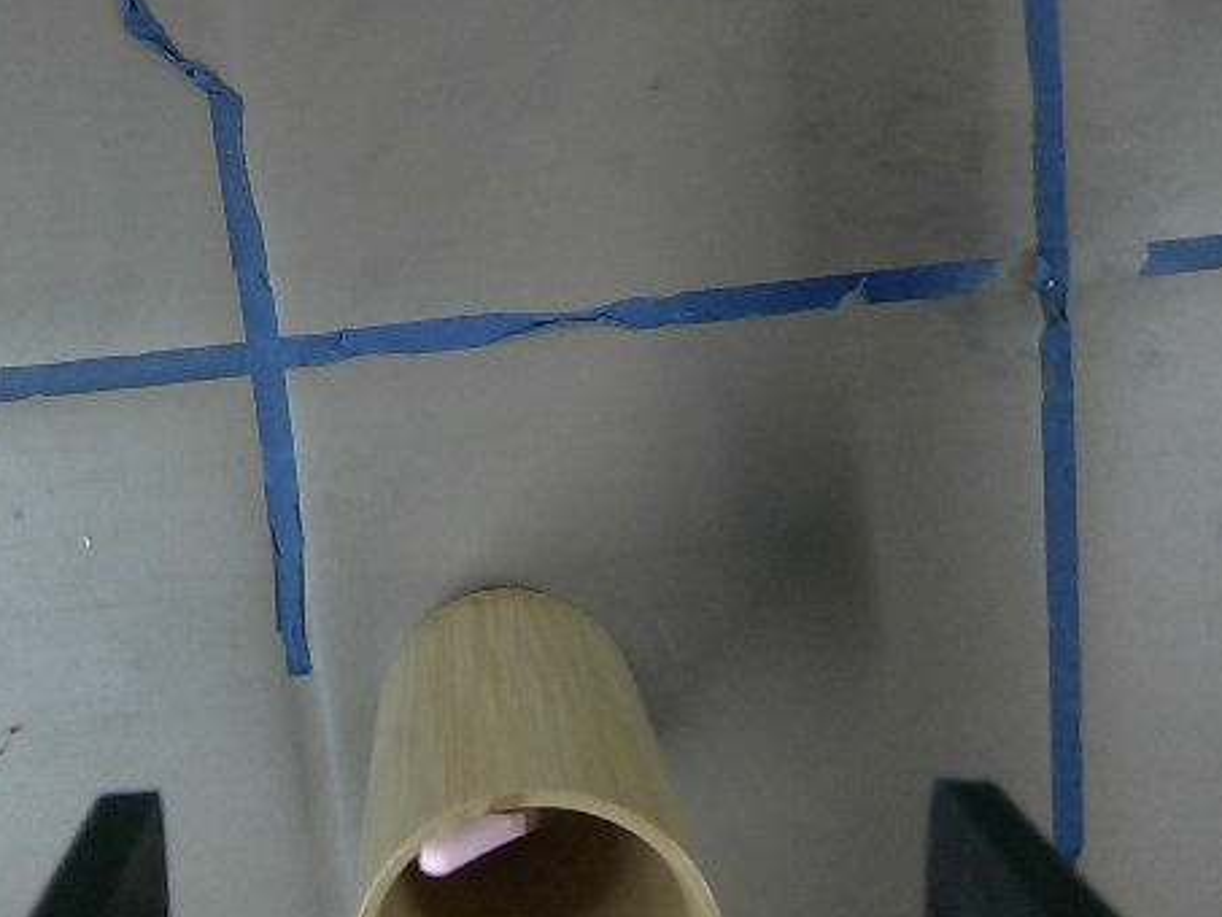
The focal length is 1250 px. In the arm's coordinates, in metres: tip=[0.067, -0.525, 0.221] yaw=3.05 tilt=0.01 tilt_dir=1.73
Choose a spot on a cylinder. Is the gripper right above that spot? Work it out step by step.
Cylinder: pixel (530, 853)
Spot straight below the gripper: (489, 483)
Error right in the picture ≈ 0.011 m
Error up in the picture ≈ -0.105 m
Picture right, in the arm's axes = (cos(yaw), sin(yaw)) = (cos(3.05), sin(3.05)) = (-0.996, 0.091)
Picture up, in the arm's axes = (-sin(yaw), cos(yaw)) = (-0.091, -0.996)
Move = error right × picture right + error up × picture up = 0.011 × (-0.996, 0.091) + (-0.105) × (-0.091, -0.996) = (-0.001, 0.106) m
Target = tip + move = (0.067, -0.525) + (-0.001, 0.106) = (0.066, -0.419) m
Distance to move = √((-0.001)² + 0.106²) = 0.106 m
Lined up (within 0.02 m)? 0.106 ≥ 0.02, so no
